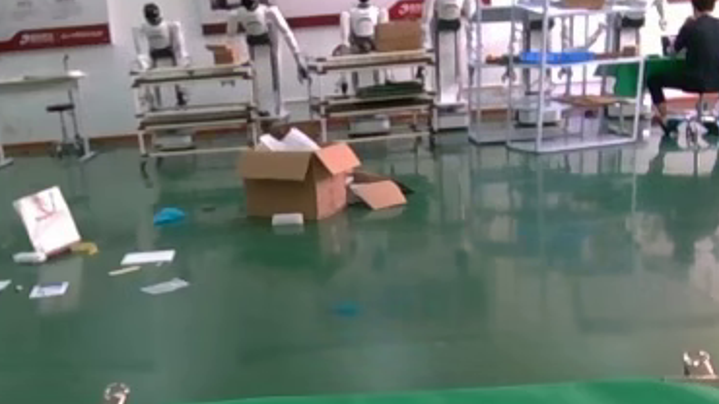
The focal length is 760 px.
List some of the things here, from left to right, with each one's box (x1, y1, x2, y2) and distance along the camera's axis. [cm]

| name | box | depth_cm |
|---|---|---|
| white humanoid robot | [134, 4, 190, 109] | 643.0 |
| flattened cardboard box | [237, 144, 360, 219] | 408.6 |

